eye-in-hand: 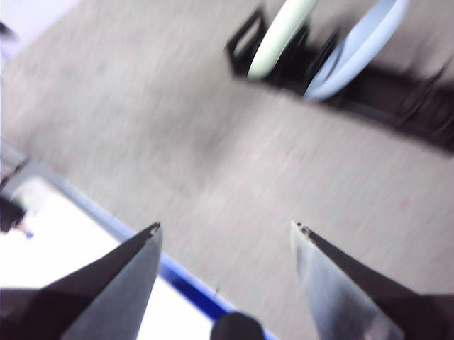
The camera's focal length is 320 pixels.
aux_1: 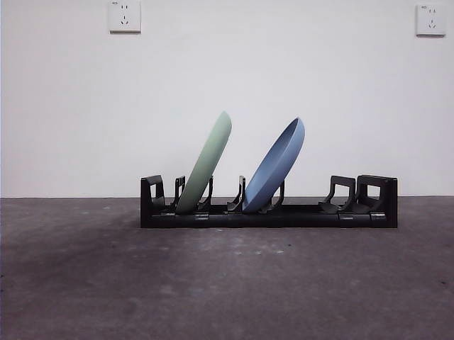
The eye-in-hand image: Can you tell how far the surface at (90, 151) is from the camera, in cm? ~61.2 cm
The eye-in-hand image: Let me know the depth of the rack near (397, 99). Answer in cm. ~52.3 cm
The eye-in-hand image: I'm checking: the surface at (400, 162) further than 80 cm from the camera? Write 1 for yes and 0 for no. 0
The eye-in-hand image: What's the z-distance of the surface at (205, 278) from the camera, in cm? ~46.2 cm
